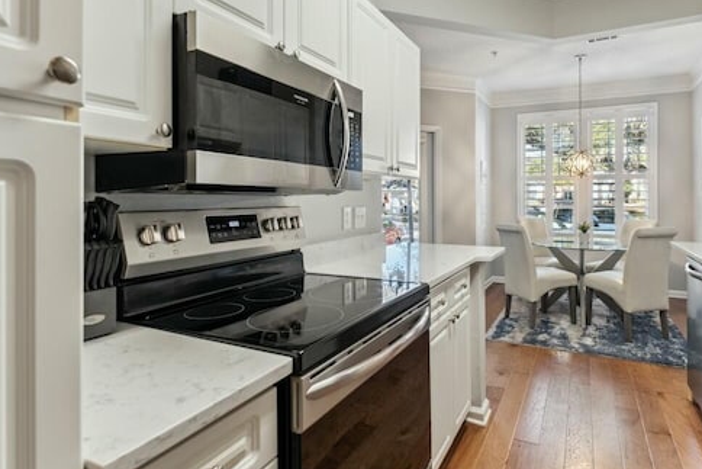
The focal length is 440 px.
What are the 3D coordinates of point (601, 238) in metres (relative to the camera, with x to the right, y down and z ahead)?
(3.29, 0.06, 5.41)

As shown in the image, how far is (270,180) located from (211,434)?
0.71 metres

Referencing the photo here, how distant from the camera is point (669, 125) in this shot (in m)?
4.93

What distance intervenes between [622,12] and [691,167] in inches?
119

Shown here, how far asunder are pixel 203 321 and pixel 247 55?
72 centimetres

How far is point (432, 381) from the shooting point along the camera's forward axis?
5.77 ft

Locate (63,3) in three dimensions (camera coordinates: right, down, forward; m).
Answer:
(-0.35, -0.28, 0.55)

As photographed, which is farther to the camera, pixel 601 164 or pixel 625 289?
pixel 601 164

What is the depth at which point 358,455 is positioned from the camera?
3.69ft

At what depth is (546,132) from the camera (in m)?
5.71

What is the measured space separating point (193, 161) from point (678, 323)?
4.63m

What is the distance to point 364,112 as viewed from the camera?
1959 mm

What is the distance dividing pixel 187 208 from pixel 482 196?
4.68 metres

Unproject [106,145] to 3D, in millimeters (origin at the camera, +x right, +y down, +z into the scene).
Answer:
(-582, -216, 1104)

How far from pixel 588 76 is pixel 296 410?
551cm

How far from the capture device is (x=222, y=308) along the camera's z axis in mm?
1326

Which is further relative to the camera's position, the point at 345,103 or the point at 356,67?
the point at 356,67

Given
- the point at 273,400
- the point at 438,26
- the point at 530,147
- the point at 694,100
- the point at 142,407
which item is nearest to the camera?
the point at 142,407

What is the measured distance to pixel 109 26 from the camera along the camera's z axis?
0.96 meters

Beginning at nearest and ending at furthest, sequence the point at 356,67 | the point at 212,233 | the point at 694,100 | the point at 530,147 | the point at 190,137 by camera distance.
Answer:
the point at 190,137
the point at 212,233
the point at 356,67
the point at 694,100
the point at 530,147

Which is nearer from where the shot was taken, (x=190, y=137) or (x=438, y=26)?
(x=190, y=137)

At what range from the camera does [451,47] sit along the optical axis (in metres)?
4.17

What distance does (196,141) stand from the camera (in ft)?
3.59
